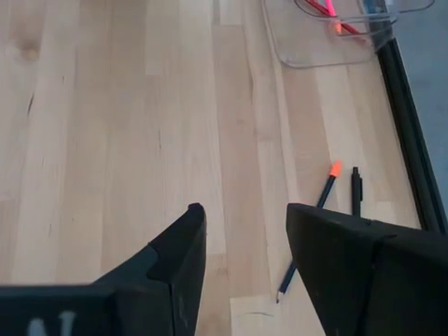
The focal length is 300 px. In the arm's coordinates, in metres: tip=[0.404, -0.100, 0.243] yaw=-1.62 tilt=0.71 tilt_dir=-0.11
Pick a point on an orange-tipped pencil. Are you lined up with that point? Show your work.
Orange-tipped pencil: at (327, 190)
Spot straight below the gripper: (219, 258)
Offset right in the image: about 0.133 m
Offset up in the image: about 0.080 m
Image right, in the arm's axes = (cos(yaw), sin(yaw)) = (cos(-1.62), sin(-1.62)) = (-0.049, -0.999)
Image up, in the arm's axes = (-sin(yaw), cos(yaw)) = (0.999, -0.049)
Move = offset right * image right + offset up * image up = 0.133 * (-0.049, -0.999) + 0.080 * (0.999, -0.049) = (0.073, -0.137) m
New position = tip + move = (0.404, -0.100) + (0.073, -0.137) = (0.477, -0.237) m
Length of the move = sqrt(0.073^2 + (-0.137)^2) = 0.155 m
Lined up (within 0.02 m)? 0.155 >= 0.02, so no
